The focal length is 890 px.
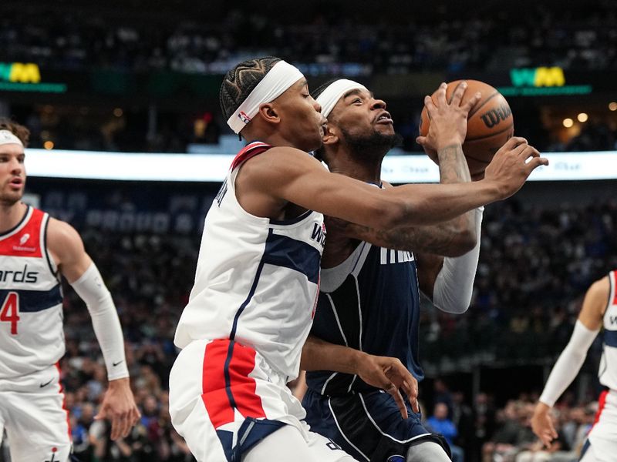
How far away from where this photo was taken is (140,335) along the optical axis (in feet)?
63.3

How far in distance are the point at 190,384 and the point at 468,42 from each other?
25.4 m

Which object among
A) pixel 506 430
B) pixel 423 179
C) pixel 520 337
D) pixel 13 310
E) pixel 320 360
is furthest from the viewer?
pixel 423 179

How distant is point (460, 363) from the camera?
60.6ft

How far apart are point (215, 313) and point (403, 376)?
80 centimetres

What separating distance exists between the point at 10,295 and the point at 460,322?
51.6ft

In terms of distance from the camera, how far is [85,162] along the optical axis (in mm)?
24719

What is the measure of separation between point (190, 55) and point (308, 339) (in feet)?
76.9

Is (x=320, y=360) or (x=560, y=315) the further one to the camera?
(x=560, y=315)

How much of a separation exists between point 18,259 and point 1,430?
0.98 meters

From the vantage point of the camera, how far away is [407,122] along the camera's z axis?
28.1m

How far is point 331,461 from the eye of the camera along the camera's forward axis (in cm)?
338

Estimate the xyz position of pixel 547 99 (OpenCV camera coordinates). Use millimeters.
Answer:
(7049, -3883, 26203)

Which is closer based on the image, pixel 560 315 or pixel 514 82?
pixel 560 315

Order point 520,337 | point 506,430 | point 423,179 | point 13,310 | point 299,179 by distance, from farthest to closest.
point 423,179 → point 520,337 → point 506,430 → point 13,310 → point 299,179

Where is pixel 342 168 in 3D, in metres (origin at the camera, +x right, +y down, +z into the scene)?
(0.15, -0.29, 4.07)

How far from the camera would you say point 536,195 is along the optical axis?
91.2 feet

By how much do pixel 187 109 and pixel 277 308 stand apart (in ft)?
86.5

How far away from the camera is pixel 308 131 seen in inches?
133

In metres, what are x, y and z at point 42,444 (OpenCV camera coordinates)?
(-1.53, 1.23, 5.11)

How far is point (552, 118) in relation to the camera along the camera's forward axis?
30.3 metres

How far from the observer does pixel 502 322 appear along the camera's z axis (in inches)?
811
